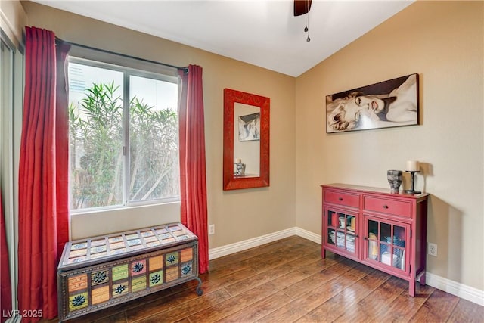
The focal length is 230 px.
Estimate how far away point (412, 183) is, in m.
2.19
